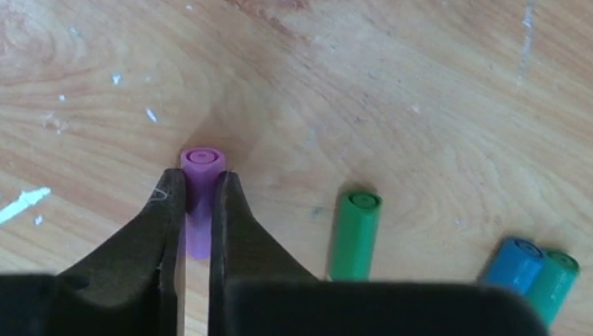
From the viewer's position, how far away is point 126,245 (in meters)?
0.09

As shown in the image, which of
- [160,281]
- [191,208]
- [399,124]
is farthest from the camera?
[399,124]

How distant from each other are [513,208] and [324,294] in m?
0.16

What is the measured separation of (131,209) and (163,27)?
0.189 ft

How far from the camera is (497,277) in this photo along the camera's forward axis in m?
0.18

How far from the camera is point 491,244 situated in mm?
184

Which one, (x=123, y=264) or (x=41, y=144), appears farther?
(x=41, y=144)

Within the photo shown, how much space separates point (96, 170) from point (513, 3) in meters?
0.12

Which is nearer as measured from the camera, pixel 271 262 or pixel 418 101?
pixel 271 262

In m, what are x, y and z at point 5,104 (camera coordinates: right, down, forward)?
(-0.080, -0.017, 0.135)

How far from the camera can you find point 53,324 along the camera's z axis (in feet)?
0.12

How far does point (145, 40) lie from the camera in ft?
0.44

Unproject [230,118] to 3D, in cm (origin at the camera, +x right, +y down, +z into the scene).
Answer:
(-1.9, -1.4, 14.8)

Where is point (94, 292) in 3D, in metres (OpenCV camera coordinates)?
(-0.027, 0.017, 0.069)

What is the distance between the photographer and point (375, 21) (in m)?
0.14

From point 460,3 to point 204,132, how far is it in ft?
0.25

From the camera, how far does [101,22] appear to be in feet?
0.42

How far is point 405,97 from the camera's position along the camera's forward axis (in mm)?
153

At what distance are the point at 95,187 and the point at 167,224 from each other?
0.199 ft

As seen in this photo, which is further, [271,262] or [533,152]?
[533,152]

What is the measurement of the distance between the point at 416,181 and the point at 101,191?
0.10 meters

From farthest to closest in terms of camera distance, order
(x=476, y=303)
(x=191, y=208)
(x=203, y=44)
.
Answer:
(x=203, y=44) → (x=191, y=208) → (x=476, y=303)

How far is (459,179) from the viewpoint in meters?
0.17
